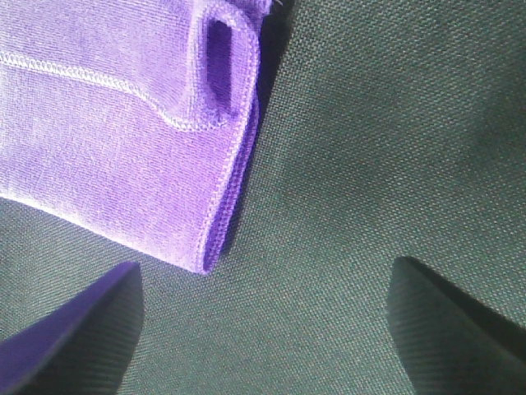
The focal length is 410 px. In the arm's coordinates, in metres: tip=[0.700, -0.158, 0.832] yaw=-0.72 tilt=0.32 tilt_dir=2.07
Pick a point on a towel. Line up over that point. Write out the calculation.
Towel: pixel (128, 100)
Spot straight below the gripper: (308, 210)
Error right in the image ≈ -0.081 m
Error up in the image ≈ 0.049 m
Image right, in the arm's axes = (cos(yaw), sin(yaw)) = (cos(-0.72), sin(-0.72)) = (0.752, -0.659)
Image up, in the arm's axes = (-sin(yaw), cos(yaw)) = (0.659, 0.752)
Move = error right × image right + error up × image up = -0.081 × (0.752, -0.659) + 0.049 × (0.659, 0.752) = (-0.029, 0.090) m
Goal = tip + move = (0.700, -0.158) + (-0.029, 0.090) = (0.671, -0.068) m
Distance to move = √((-0.029)² + 0.090²) = 0.095 m
Lined up to begin with (within 0.02 m)? 0.095 ≥ 0.02, so no
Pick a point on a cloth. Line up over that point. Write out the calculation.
Cloth: pixel (389, 152)
Spot straight below the gripper: (308, 210)
Error right in the image ≈ 0.034 m
Error up in the image ≈ 0.030 m
Image right, in the arm's axes = (cos(yaw), sin(yaw)) = (cos(-0.72), sin(-0.72)) = (0.752, -0.659)
Image up, in the arm's axes = (-sin(yaw), cos(yaw)) = (0.659, 0.752)
Move = error right × image right + error up × image up = 0.034 × (0.752, -0.659) + 0.030 × (0.659, 0.752) = (0.045, 0.000) m
Goal = tip + move = (0.700, -0.158) + (0.045, 0.000) = (0.745, -0.158) m
Distance to move = √(0.045² + 0.000²) = 0.045 m
Lined up to begin with (within 0.02 m)? 0.045 ≥ 0.02, so no
